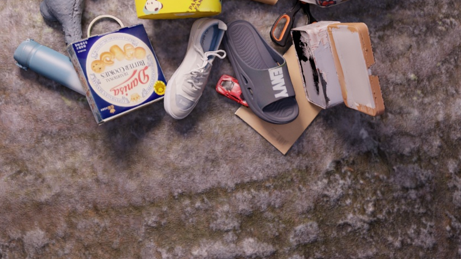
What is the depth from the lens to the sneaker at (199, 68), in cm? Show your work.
Edges: (218, 19), (174, 119)
True size across the line of sight ≈ 24.0 cm
Size in the image = √((218 - 174)² + (119 - 19)²) = 109 px
Focal length ≈ 510 px
Depth = focal length × true size / size in the image = 510 × 24.0 / 109 = 112.3 cm
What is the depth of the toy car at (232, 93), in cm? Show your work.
Edges: (215, 88), (248, 105)
True size across the line of sight ≈ 8.3 cm
Size in the image = √((248 - 215)² + (105 - 88)²) = 37 px
Depth = focal length × true size / size in the image = 510 × 8.3 / 37 = 114.4 cm
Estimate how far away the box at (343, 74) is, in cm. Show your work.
Edges: (330, 21), (349, 107)
True size across the line of sight ≈ 18.2 cm
Size in the image = √((349 - 330)² + (107 - 21)²) = 88 px
Depth = focal length × true size / size in the image = 510 × 18.2 / 88 = 105.5 cm
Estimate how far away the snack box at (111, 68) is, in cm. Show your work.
Edges: (103, 33), (133, 110)
True size across the line of sight ≈ 18.0 cm
Size in the image = √((133 - 103)² + (110 - 33)²) = 83 px
Depth = focal length × true size / size in the image = 510 × 18.0 / 83 = 110.6 cm
